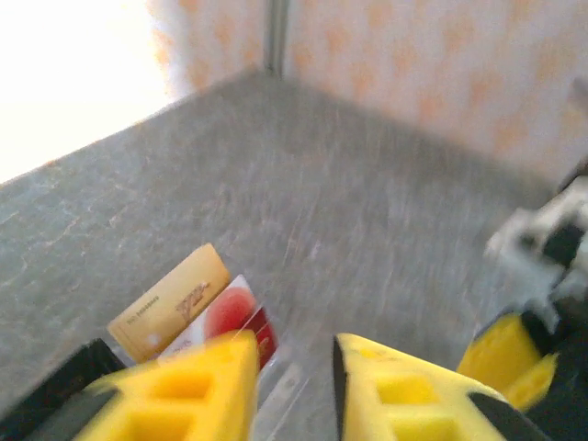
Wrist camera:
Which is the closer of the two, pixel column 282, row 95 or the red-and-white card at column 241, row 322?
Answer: red-and-white card at column 241, row 322
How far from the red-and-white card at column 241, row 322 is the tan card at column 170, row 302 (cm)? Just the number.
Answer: 5.8
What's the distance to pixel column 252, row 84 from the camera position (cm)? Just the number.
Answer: 71.9
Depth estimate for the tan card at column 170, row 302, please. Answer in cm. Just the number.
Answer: 24.8
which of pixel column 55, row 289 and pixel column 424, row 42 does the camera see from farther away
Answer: pixel column 424, row 42
